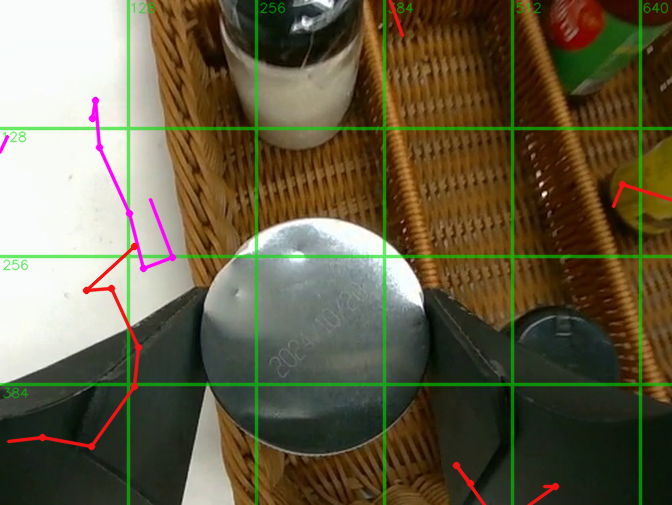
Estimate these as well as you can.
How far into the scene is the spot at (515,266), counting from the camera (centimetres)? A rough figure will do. approx. 29 centimeters
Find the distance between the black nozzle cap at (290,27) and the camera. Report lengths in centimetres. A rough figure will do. approx. 20 centimeters
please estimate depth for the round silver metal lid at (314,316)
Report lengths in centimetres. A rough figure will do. approx. 13 centimeters
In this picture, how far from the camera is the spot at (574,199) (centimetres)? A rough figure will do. approx. 26 centimeters
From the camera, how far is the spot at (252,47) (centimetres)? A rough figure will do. approx. 21 centimeters
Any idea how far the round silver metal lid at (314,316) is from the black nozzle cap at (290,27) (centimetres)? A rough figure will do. approx. 12 centimeters
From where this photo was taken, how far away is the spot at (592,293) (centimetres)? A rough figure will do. approx. 27 centimeters
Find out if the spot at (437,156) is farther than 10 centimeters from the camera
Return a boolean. true
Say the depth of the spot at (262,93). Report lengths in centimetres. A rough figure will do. approx. 24 centimeters
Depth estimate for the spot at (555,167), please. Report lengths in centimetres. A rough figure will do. approx. 27 centimeters
